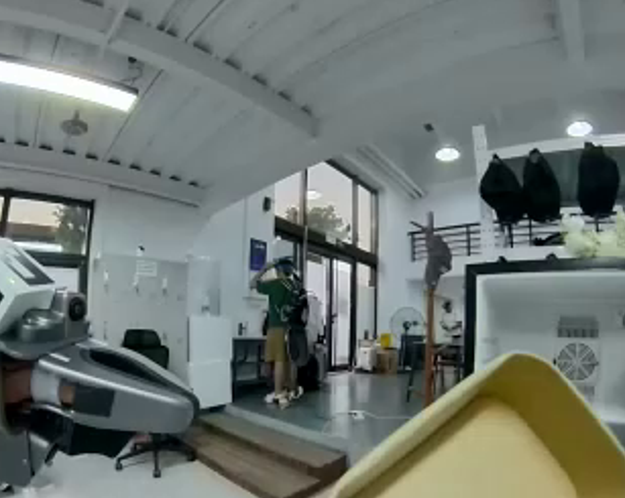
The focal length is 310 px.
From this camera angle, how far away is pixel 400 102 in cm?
239.9

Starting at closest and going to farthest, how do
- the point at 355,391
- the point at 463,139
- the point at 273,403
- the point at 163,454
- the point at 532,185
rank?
1. the point at 532,185
2. the point at 163,454
3. the point at 273,403
4. the point at 355,391
5. the point at 463,139

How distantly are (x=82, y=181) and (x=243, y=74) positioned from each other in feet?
7.983

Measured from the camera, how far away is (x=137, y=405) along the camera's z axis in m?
0.162

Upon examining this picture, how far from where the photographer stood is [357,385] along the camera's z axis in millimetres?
4170

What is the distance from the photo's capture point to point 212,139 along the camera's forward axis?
314.9 centimetres

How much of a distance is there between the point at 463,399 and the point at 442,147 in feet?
19.918

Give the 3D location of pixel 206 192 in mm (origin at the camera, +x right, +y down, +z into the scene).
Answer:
(-1416, -810, 4252)

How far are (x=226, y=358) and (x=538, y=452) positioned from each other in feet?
12.292

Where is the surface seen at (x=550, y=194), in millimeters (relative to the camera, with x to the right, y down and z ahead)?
(839, -250, 986)

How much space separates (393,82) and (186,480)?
133.41 inches

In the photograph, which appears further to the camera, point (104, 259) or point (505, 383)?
point (104, 259)

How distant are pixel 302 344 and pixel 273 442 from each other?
131.0 cm

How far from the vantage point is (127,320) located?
2.803 meters

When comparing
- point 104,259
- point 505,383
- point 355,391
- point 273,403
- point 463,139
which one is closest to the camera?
point 505,383

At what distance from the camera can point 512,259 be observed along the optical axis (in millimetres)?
1064

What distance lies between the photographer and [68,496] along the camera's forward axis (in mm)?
1362

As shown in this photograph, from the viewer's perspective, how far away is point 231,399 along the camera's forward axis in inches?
131.27

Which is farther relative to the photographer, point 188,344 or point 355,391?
point 355,391

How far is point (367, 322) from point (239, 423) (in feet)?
13.357

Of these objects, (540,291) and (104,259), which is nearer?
(540,291)

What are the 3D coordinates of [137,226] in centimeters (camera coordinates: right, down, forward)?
(-212.7, -36.7, 365.1)

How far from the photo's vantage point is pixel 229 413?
3.111m
